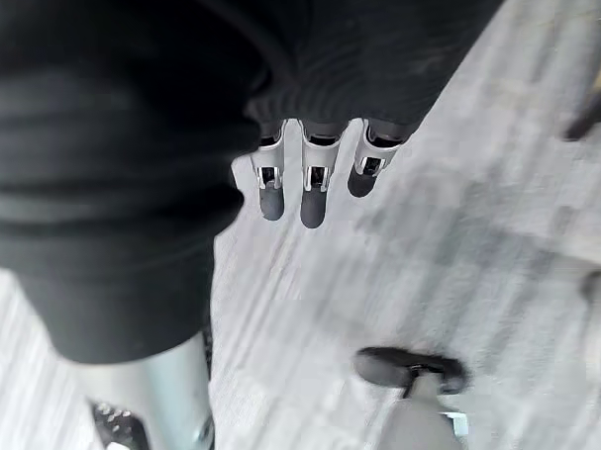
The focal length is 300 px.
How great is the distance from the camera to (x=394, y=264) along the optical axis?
1.936 feet

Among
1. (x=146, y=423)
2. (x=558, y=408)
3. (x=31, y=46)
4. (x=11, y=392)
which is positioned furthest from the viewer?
(x=11, y=392)

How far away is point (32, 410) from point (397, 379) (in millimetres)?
895

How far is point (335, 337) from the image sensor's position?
0.60 m

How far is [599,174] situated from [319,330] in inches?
23.54

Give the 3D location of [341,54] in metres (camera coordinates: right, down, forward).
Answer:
(0.009, -0.038, 0.068)

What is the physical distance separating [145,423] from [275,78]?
8.3cm

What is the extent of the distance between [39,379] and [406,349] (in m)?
0.89

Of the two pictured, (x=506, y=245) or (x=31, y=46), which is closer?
(x=31, y=46)

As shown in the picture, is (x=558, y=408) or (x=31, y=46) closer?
(x=31, y=46)

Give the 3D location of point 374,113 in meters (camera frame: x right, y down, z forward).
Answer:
(0.024, -0.036, 0.098)

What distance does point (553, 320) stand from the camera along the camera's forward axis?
53.8 cm

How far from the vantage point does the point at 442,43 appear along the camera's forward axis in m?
0.07

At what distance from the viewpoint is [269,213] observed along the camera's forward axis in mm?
177

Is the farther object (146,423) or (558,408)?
(558,408)

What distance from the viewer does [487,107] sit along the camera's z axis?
1.961 ft

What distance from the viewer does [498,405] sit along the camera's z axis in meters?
0.54

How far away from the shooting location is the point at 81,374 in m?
0.06

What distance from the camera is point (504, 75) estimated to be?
1.977ft

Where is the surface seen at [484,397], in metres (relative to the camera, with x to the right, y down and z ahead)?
(0.337, 0.316, 0.546)

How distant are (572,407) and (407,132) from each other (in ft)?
2.27

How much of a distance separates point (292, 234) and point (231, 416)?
0.41m

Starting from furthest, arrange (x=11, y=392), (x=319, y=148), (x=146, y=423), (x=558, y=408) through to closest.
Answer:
(x=11, y=392) → (x=558, y=408) → (x=319, y=148) → (x=146, y=423)
